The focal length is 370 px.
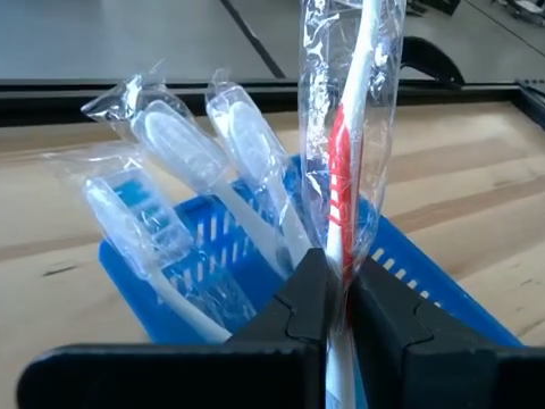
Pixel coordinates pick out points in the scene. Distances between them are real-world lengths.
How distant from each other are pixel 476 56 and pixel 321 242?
336.3 centimetres

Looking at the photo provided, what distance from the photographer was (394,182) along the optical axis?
298 mm

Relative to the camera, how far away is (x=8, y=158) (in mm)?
219

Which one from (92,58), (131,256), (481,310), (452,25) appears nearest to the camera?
(131,256)

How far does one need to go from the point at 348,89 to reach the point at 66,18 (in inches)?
87.40

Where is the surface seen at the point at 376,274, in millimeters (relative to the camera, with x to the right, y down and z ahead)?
(24, 16, 83)

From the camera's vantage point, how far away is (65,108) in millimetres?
246

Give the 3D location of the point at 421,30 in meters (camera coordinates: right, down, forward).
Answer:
(1.221, -1.426, 2.918)

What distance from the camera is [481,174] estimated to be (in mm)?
342

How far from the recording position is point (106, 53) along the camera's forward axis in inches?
69.32

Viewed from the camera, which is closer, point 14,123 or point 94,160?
point 94,160

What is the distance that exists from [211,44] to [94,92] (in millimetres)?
2042

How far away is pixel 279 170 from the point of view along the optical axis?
0.138 meters

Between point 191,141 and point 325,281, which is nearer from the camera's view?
point 325,281

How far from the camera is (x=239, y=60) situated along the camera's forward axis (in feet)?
6.785

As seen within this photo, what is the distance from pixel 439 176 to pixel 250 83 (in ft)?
0.609

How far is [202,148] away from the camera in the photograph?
0.141m
